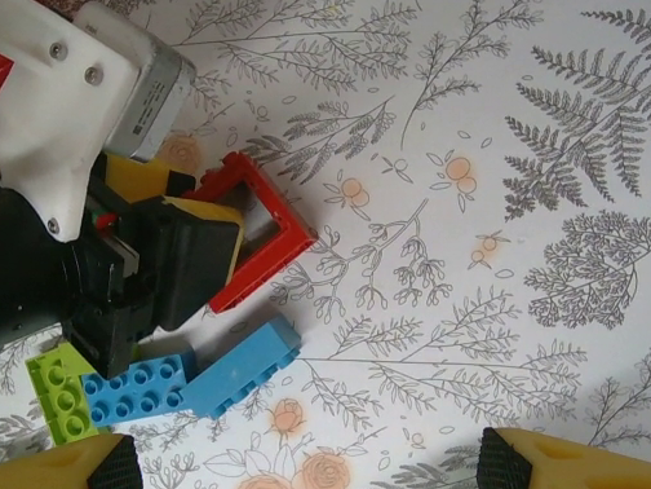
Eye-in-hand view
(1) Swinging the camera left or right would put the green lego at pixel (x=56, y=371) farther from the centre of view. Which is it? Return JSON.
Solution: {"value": "right"}
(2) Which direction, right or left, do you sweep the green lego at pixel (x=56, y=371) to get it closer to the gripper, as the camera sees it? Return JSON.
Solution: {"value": "right"}
